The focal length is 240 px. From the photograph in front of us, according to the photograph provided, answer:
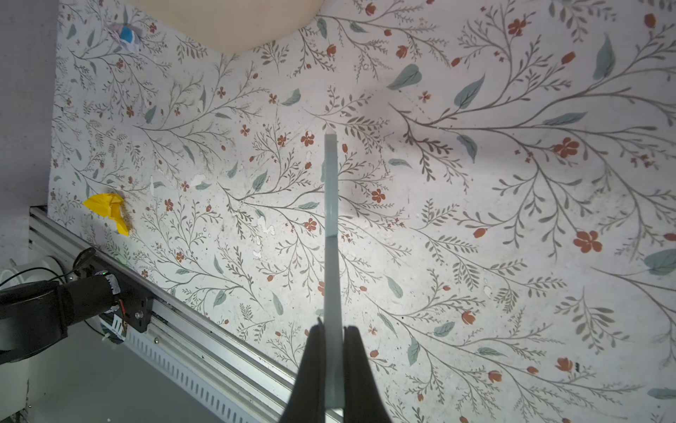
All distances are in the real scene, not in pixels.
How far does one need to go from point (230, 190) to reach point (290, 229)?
105mm

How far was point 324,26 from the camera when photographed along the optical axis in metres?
0.265

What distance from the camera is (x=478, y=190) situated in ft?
0.735

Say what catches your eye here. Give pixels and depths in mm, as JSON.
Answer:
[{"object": "worktop", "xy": [475, 183], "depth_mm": 224}]

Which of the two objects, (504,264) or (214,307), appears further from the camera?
(214,307)

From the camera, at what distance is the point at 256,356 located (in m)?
0.330

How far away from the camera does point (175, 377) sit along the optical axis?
0.392 metres

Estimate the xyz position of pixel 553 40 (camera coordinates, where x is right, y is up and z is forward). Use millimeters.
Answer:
(182, 130, 198)

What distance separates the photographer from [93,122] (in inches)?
16.77

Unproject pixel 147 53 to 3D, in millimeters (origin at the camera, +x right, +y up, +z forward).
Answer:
(-292, 223, 366)

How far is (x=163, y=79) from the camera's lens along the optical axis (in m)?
0.358

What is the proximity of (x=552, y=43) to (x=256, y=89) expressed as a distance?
0.989 ft

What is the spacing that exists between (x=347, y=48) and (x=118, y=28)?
1.328 ft

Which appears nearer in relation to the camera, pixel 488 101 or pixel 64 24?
pixel 488 101

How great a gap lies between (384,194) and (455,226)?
0.247ft

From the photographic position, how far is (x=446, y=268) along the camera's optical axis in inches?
9.36

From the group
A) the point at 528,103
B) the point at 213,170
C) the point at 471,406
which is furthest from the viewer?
the point at 213,170

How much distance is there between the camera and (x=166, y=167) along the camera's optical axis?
0.369 m
